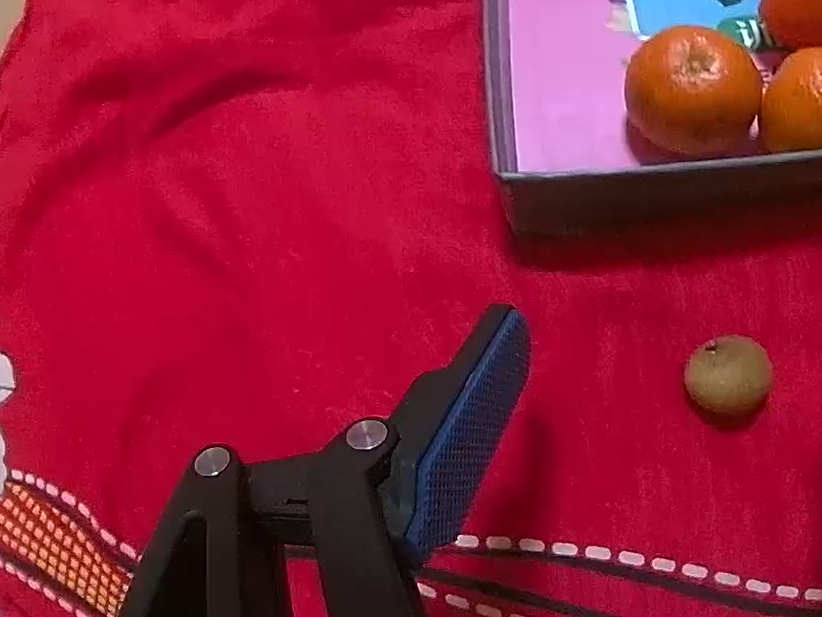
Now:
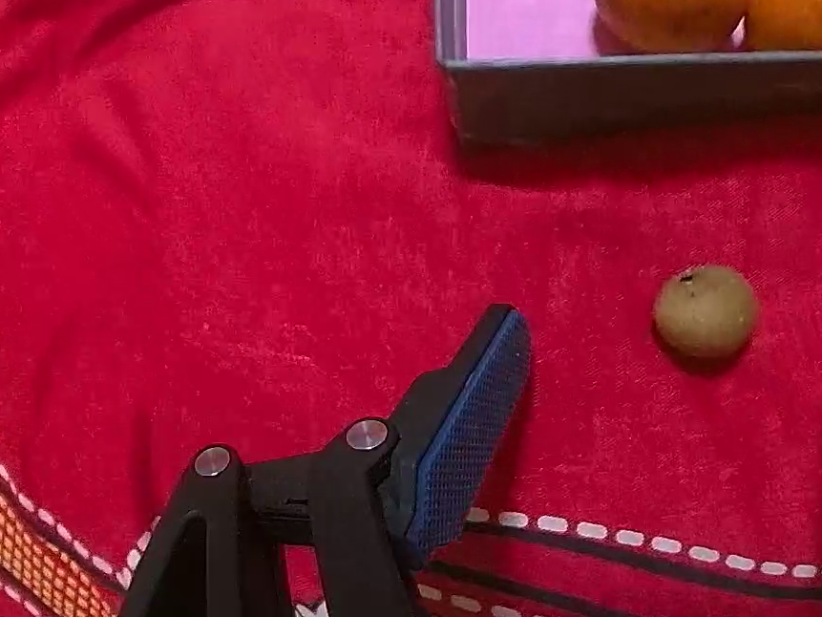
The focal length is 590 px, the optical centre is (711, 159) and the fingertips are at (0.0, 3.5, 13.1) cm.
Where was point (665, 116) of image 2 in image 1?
[691, 208]
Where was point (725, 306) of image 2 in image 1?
[744, 370]
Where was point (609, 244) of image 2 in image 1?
[646, 321]
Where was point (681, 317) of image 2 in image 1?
[706, 381]
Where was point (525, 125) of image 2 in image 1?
[570, 218]
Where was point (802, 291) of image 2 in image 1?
[813, 356]
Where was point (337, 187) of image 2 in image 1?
[408, 273]
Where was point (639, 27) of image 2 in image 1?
[665, 132]
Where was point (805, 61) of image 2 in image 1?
[809, 160]
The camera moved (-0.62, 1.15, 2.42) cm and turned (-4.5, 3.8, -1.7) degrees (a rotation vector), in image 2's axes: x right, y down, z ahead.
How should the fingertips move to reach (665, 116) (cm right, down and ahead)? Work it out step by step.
Same point in image 1: (691, 208)
Lens distortion: small
Corrected for the turn = (691, 208) rotated by (4.5, -3.8, 1.7) degrees = (651, 160)
Shift in y = 160 - 116 = 44 px
Pixels from centre = 160 - 159 = 1 px
Depth = (focal length * move down - pixels from centre * move ahead) / shift = (590 * 1.15 - 1 * 2.42) / 44 = (678.5 - 2.42) / 44 = 676.08 / 44 = 15.4 cm
Right of the camera = (x - centre x) * depth / focal length = (665 - 711) * 15.4 / 590 = -1.2 cm
Down from the camera = (y - centre y) * depth / focal length = (116 - 159) * 15.4 / 590 = -1.1 cm
From the fingertips = (right, down, depth) - fingertips = (-1.2, -1.1, 15.4) - (0.0, 3.5, 13.1) = (-1.2, -4.6, 2.3) cm
Would closing now pinch that exact spot? no
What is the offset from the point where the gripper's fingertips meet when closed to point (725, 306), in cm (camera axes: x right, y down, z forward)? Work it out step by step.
Same point in image 1: (744, 370)
Lens distortion: small
Corrected for the turn = (744, 370) rotated by (4.5, -3.8, 1.7) degrees = (699, 319)
Shift in x = 699 - 725 = -26 px
Pixels from centre = 699 - 711 = -12 px
Depth = (focal length * move right - pixels from centre * move ahead) / shift = (590 * (-0.62) - (-12) * 2.42) / (-26) = (-365.8 - (-29.04)) / (-26) = -336.76 / (-26) = 13.0 cm
Right of the camera = (x - centre x) * depth / focal length = (725 - 711) * 13.0 / 590 = 0.3 cm
Down from the camera = (y - centre y) * depth / focal length = (306 - 159) * 13.0 / 590 = 3.2 cm
From the fingertips = (right, down, depth) - fingertips = (0.3, 3.2, 13.0) - (0.0, 3.5, 13.1) = (0.3, -0.3, -0.1) cm
Would closing now pinch that exact spot? yes
